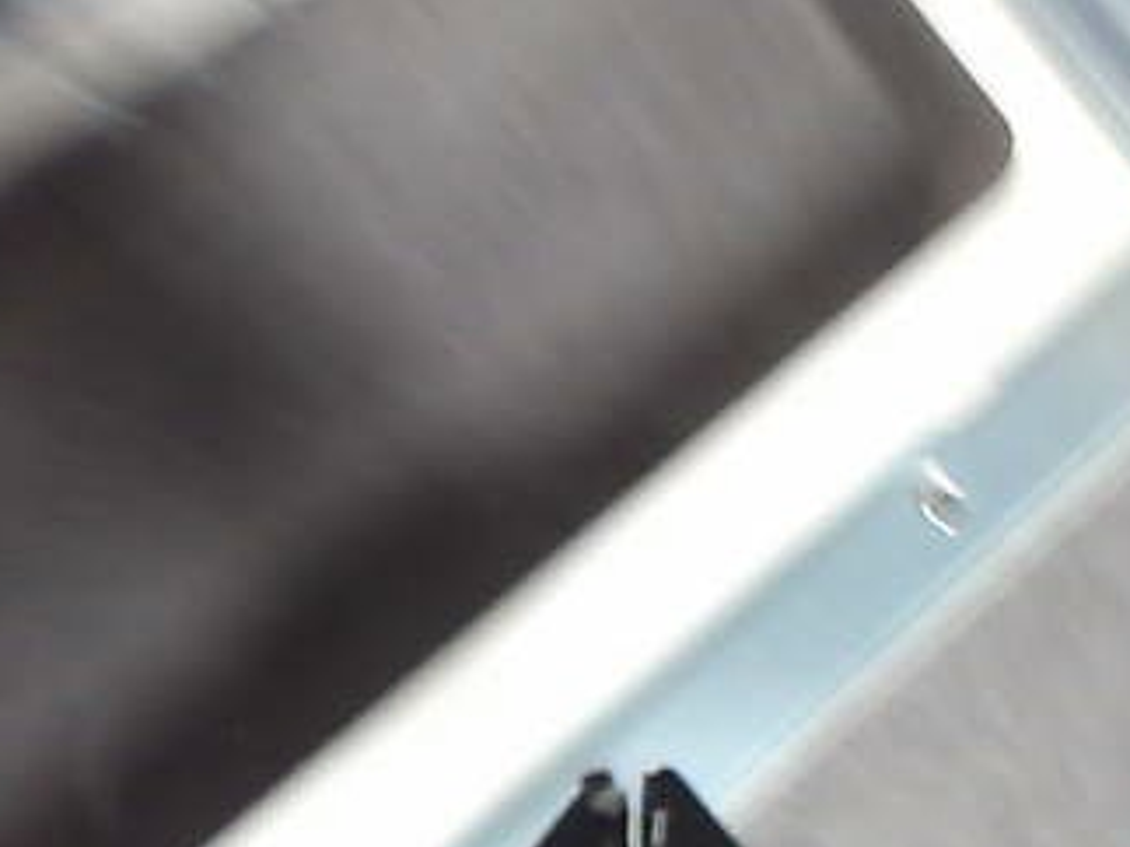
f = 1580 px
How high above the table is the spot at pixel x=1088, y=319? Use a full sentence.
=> The spot at pixel x=1088, y=319 is 4.1 centimeters above the table.
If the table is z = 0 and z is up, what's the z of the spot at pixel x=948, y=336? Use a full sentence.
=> Measured up from the table, the spot at pixel x=948, y=336 is at 4.0 centimeters.
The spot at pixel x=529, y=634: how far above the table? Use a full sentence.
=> The spot at pixel x=529, y=634 is 4.0 centimeters above the table.
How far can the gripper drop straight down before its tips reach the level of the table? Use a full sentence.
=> The fingertips are 13.5 centimeters off the table.
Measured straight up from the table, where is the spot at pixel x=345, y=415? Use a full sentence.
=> The spot at pixel x=345, y=415 is 0.0 centimeters above the table.
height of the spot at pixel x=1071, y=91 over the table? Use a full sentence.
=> Relative to the table, the height of the spot at pixel x=1071, y=91 is 4.0 centimeters.
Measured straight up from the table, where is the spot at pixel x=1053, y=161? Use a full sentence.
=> The spot at pixel x=1053, y=161 is 4.0 centimeters above the table.
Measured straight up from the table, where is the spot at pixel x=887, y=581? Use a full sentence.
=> The spot at pixel x=887, y=581 is 4.1 centimeters above the table.
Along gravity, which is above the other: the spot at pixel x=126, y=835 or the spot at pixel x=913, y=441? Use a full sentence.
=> Of the spot at pixel x=126, y=835 and the spot at pixel x=913, y=441, the spot at pixel x=913, y=441 is higher.
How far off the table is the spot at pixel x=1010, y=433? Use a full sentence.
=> The spot at pixel x=1010, y=433 is 4.1 centimeters above the table.
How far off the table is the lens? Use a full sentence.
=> The lens's height over the table is 25.9 centimeters.
